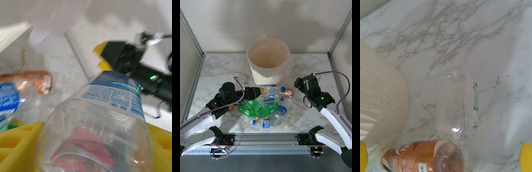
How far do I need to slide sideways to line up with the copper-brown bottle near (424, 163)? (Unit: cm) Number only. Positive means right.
-2.2
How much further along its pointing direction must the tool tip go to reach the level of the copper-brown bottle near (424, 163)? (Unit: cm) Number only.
7.9
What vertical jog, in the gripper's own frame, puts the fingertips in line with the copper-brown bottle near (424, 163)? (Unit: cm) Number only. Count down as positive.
9.8
